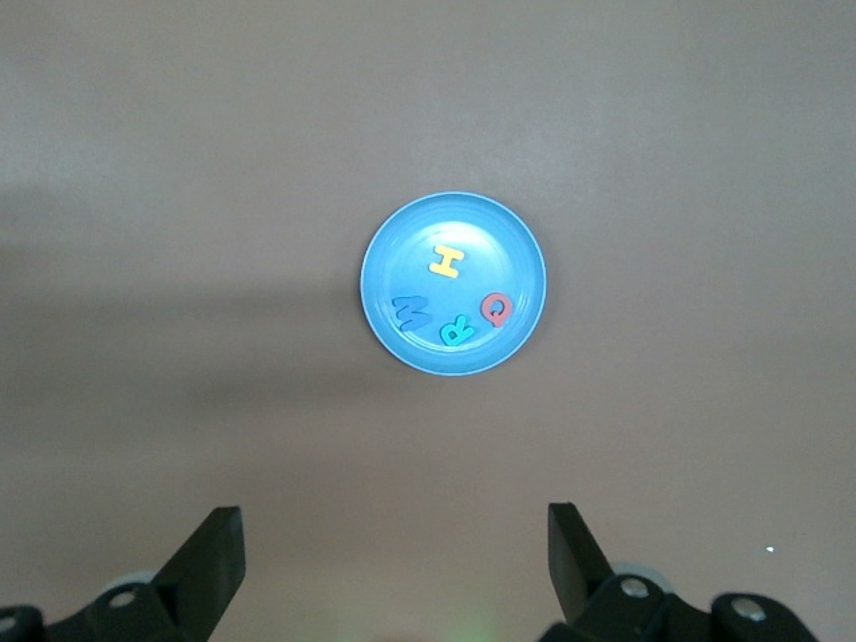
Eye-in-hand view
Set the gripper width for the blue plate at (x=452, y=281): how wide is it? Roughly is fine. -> Around 195mm across.
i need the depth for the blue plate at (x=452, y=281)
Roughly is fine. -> About 568mm.
